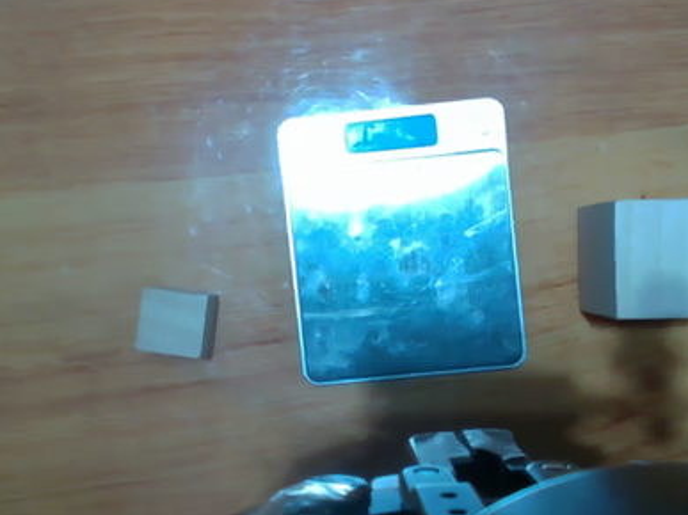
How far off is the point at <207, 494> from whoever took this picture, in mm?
Around 388 millimetres.
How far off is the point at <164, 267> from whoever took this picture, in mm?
Around 389 millimetres.
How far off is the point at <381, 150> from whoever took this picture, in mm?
Around 377 millimetres.
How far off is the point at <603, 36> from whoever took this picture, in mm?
Around 388 millimetres.
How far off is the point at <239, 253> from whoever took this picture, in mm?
Around 389 millimetres.
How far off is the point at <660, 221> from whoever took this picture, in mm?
Around 340 millimetres.
